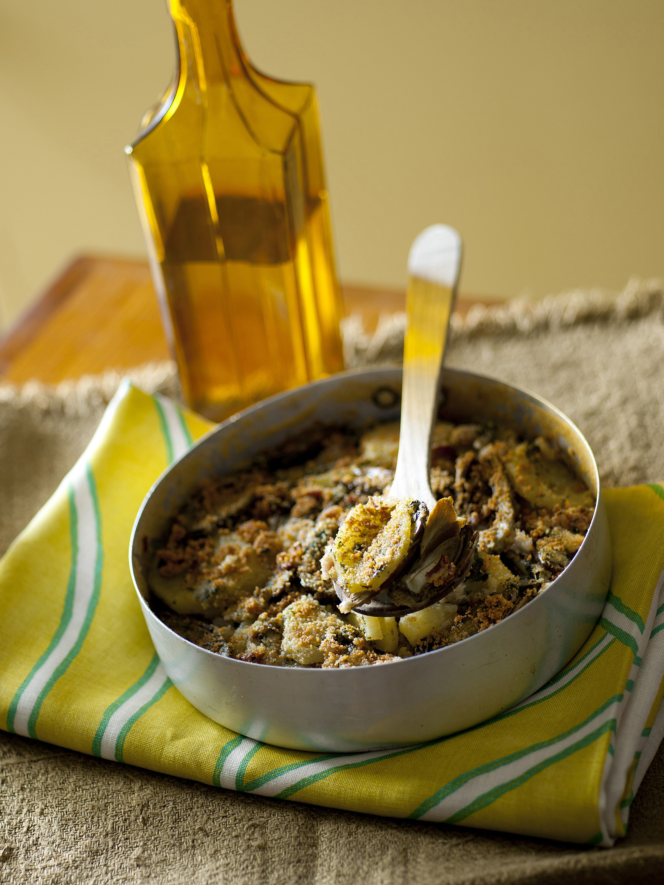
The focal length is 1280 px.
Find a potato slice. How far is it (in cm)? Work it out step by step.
Position in the image: (372, 543)
Endpoints: (342, 586), (404, 498)
Apparent span = √((404 − 342)² + (586 − 498)²) = 108 px
True span ≈ 4.8 cm
Depth = focal length × true span ÷ apparent span = 1280 × 4.8 ÷ 108 = 56.9 cm
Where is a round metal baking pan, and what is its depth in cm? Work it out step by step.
Position in the image: (413, 679)
Endpoints: (147, 615), (607, 562)
Apparent span = √((607 − 147)² + (615 − 562)²) = 463 px
True span ≈ 20.1 cm
Depth = focal length × true span ÷ apparent span = 1280 × 20.1 ÷ 463 = 55.6 cm
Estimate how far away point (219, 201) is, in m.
0.74
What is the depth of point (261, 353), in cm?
80.3
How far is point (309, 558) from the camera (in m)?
0.62
